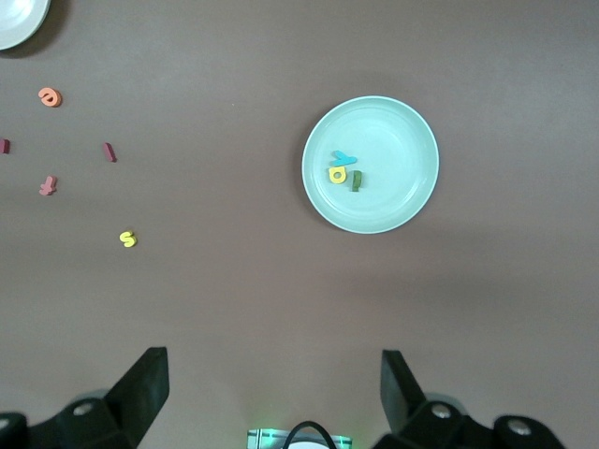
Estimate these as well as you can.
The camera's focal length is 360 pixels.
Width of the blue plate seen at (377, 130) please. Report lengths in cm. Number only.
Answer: 19.7
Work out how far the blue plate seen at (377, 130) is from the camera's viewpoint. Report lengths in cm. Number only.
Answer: 53.0
